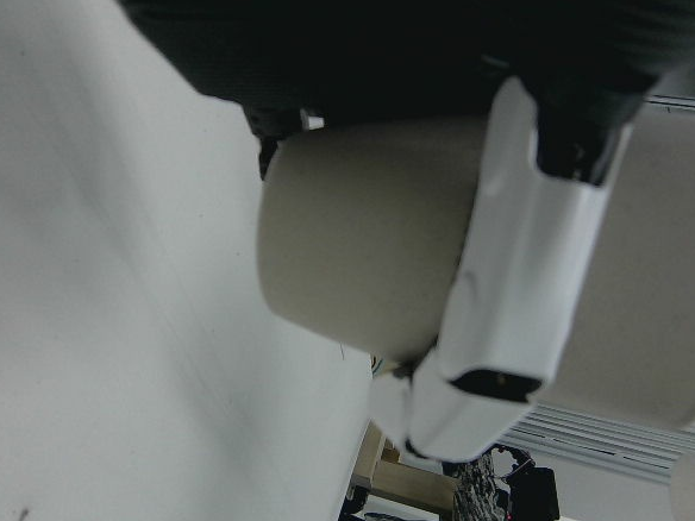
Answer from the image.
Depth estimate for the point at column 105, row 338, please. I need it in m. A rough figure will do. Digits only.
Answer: 0.32
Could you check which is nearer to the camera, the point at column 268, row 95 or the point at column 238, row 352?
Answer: point at column 268, row 95
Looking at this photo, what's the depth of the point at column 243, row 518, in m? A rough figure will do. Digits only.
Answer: 0.60
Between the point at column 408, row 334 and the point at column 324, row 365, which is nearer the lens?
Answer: point at column 408, row 334
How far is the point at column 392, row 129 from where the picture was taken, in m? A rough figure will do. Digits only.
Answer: 0.10
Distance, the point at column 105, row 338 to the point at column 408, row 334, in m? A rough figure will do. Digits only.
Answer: 0.27
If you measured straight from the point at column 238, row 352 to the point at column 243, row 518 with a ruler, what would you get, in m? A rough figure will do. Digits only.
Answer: 0.22
